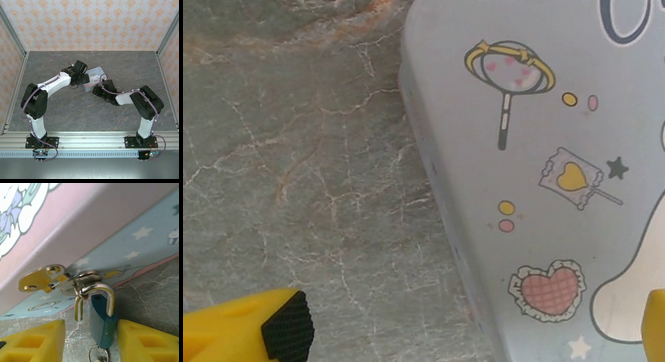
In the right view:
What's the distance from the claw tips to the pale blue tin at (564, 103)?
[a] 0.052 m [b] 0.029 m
a
